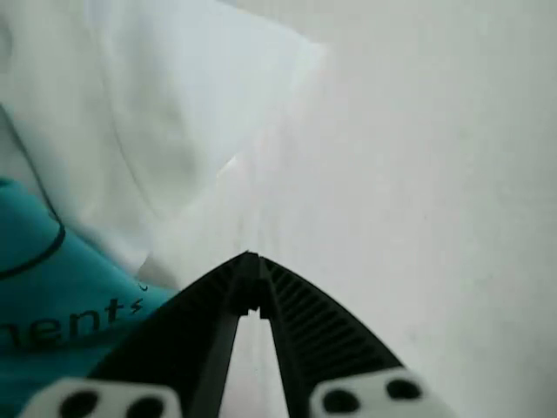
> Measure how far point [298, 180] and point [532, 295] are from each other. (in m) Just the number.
0.143
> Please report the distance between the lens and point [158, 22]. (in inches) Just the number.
7.7
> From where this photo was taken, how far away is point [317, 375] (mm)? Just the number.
83
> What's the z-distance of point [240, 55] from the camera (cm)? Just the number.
19.9
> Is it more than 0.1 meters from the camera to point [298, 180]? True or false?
true
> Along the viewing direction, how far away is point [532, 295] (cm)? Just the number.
21.6
